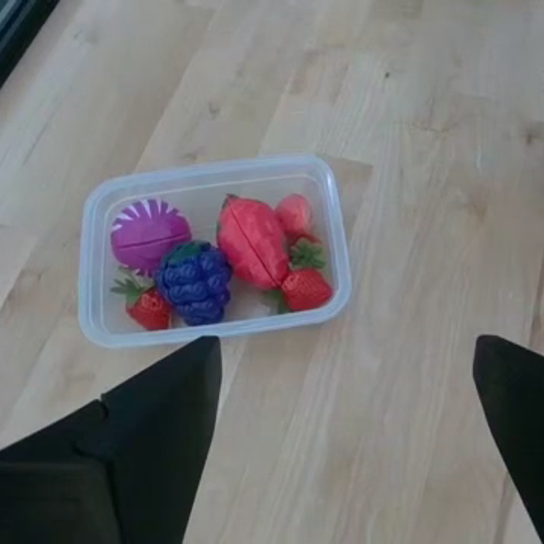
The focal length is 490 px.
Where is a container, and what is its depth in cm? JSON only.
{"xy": [265, 179], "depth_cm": 35.3}
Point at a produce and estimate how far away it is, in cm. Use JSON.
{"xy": [194, 272], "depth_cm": 31.0}
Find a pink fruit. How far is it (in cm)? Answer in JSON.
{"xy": [150, 227], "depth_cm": 33.4}
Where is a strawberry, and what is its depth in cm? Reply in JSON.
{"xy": [147, 307], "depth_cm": 32.8}
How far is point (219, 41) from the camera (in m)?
0.453
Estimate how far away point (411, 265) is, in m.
0.363
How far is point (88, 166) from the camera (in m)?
0.409
